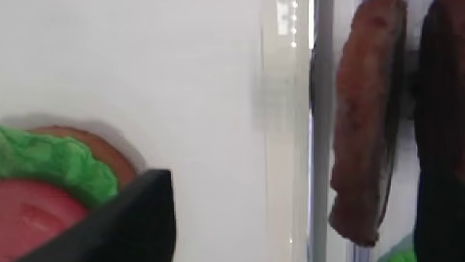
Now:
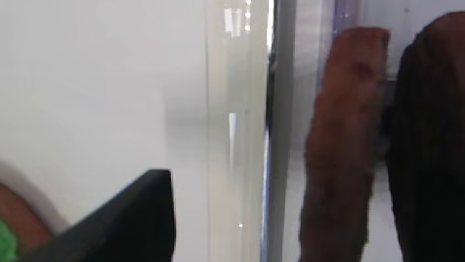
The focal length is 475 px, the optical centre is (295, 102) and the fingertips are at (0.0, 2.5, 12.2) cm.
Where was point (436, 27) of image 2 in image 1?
out of view
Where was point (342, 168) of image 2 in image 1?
[362, 89]
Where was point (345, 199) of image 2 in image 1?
[364, 111]
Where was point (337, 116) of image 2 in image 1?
[358, 54]
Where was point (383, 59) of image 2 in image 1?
[399, 20]
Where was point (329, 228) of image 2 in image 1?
[354, 132]
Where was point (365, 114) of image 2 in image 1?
[380, 52]
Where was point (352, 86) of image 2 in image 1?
[370, 34]
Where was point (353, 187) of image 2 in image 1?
[370, 101]
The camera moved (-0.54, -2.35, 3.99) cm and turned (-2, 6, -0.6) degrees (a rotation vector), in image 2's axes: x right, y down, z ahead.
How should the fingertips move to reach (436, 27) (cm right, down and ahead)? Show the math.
Same point in image 1: out of view, so can't triangulate
Depth ≈ 13.6 cm
Right of the camera = (x - centre x) × depth / focal length = (436 - 295) × 13.6 / 475 = 4.0 cm
Down from the camera = (y - centre y) × depth / focal length = (27 - 102) × 13.6 / 475 = -2.1 cm
From the fingertips = (right, down, depth) - fingertips = (4.0, -2.1, 13.6) - (0.0, 2.5, 12.2) = (4.0, -4.6, 1.4) cm
If I closed now, would that point be between the fingertips? no
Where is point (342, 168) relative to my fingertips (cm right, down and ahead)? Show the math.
Same point in image 1: (362, 89)
Lens distortion: small
Corrected for the turn = (362, 89) rotated by (2, -6, 0.6) degrees = (312, 73)
Shift in y = 73 - 168 = -95 px
Pixels from centre = 73 - 102 = -29 px
Depth = (focal length × move down - pixels from centre × move ahead) / shift = (475 × (-2.35) - (-29) × 3.99) / (-95) = (-1116.25 - (-115.71)) / (-95) = -1000.54 / (-95) = 10.5 cm
Right of the camera = (x - centre x) × depth / focal length = (342 - 295) × 10.5 / 475 = 1.0 cm
Down from the camera = (y - centre y) × depth / focal length = (168 - 102) × 10.5 / 475 = 1.5 cm
From the fingertips = (right, down, depth) - fingertips = (1.0, 1.5, 10.5) - (0.0, 2.5, 12.2) = (1.0, -1.0, -1.7) cm
If I closed now, would that point be between the fingertips? maybe
